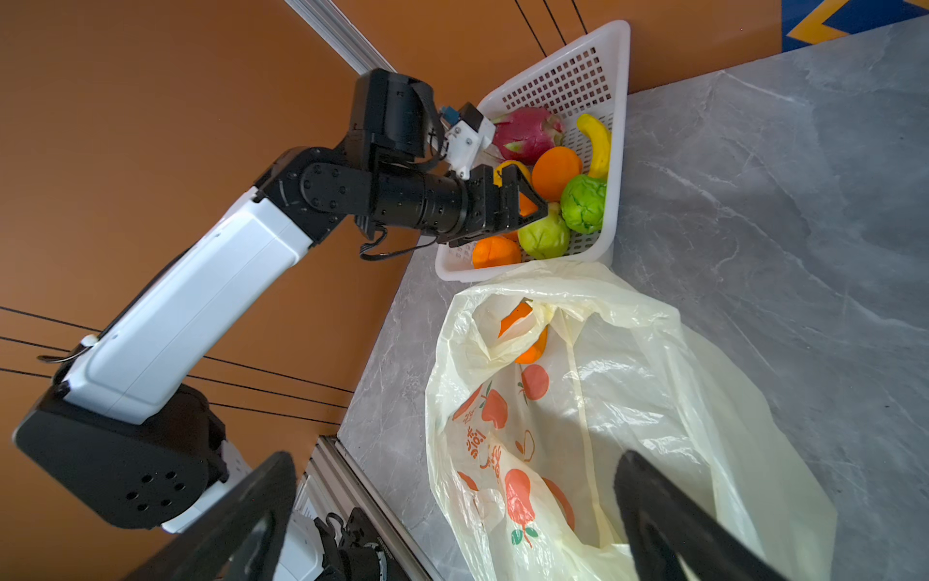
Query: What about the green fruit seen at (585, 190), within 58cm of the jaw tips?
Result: Yes.
